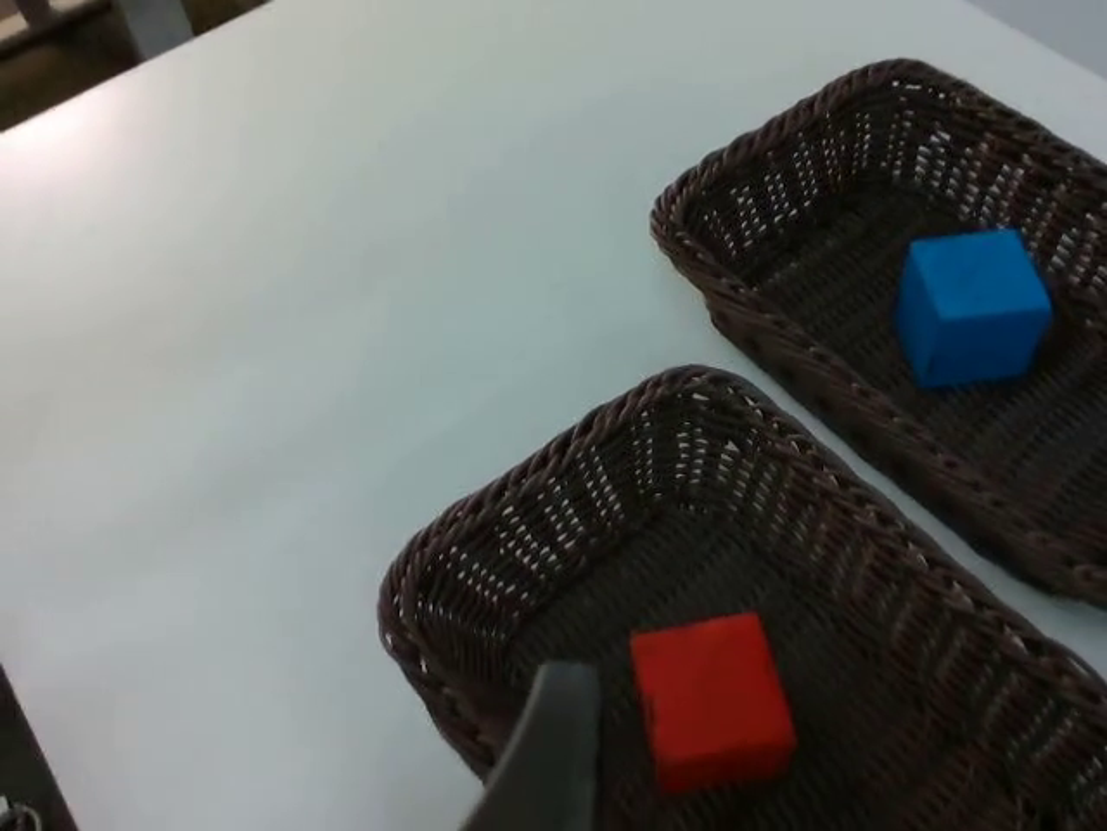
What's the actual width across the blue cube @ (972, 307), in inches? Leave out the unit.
2.9
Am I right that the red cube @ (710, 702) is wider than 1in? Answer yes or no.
yes
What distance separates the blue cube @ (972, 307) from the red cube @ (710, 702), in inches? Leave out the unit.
8.5
